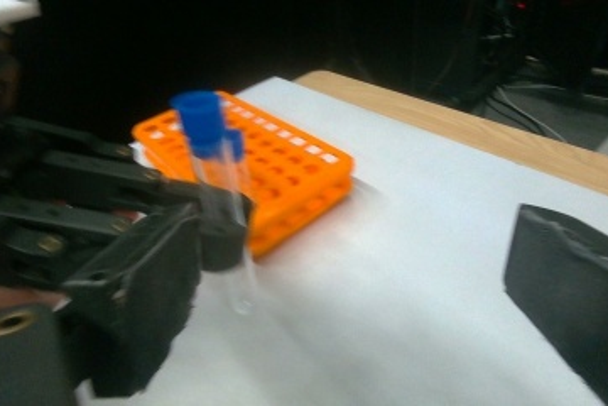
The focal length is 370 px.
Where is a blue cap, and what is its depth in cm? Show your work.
Pixel: (198, 105)
Edges: (185, 130), (222, 113)
Apparent size = sqrt((222 - 185)^2 + (130 - 113)^2) = 41 px
Actual size: about 1.4 cm
Distance = focal length * actual size / apparent size = 370 * 1.4 / 41 = 12.6 cm
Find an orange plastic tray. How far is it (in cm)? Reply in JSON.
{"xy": [299, 166], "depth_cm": 32.8}
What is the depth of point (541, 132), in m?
1.480
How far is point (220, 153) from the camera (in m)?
0.131
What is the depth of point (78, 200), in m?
0.163
